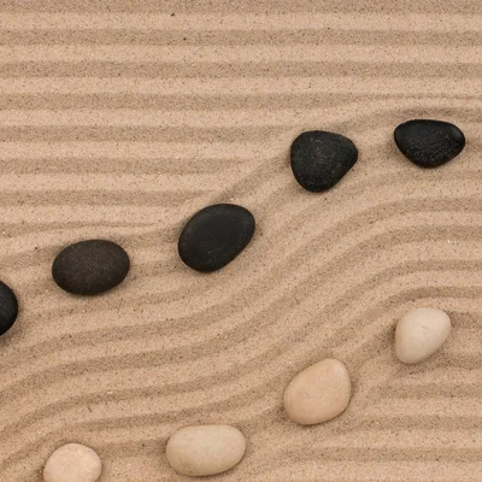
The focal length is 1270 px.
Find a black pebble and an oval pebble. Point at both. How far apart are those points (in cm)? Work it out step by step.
Black pebble: at (216, 236), depth ≈ 54.4 cm
Oval pebble: at (205, 450), depth ≈ 53.9 cm
Offset in the image plane ≈ 9.0 cm
Depth offset = 54.4 - 53.9 = 0.5 cm
Total distance = √(offset in the image plane² + depth offset²) = √(9.0² + 0.5²) = 9.0 cm
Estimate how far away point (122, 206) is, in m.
0.551
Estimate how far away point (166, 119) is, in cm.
55.4
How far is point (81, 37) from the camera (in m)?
0.553
